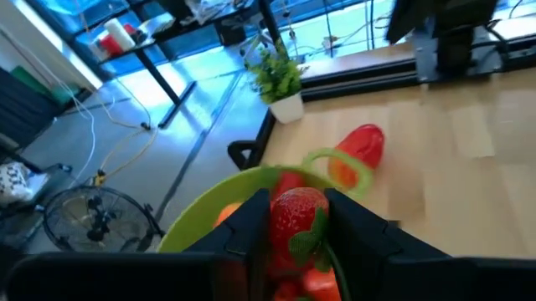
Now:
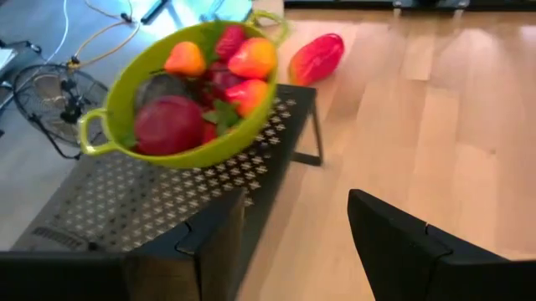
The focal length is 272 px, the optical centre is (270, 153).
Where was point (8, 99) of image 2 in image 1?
[39, 222]
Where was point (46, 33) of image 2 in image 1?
[76, 152]
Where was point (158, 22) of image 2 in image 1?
[174, 124]
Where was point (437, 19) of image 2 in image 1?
[473, 86]
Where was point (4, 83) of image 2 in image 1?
[37, 206]
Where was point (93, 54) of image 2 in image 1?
[117, 164]
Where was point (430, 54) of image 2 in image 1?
[482, 125]
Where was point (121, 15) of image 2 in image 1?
[141, 124]
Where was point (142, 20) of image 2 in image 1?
[159, 125]
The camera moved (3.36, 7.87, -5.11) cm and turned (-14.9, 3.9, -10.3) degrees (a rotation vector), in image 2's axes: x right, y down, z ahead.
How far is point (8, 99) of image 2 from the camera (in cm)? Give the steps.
Match in image 1: (39, 222)
Lens distortion: small
With the camera's turn undone = (39, 222) rotated by (14.9, -3.9, 10.3) degrees = (6, 106)
Parallax in y = 106 − 99 = 7 px, too small to triangulate
Depth by eye ≈ 228.2 cm
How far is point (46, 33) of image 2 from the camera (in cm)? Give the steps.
Match in image 1: (76, 152)
Lens distortion: small
With the camera's turn undone = (76, 152) rotated by (14.9, -3.9, 10.3) degrees = (45, 37)
Parallax in y = 37 − 33 = 4 px, too small to triangulate
Depth by eye ≈ 285.5 cm
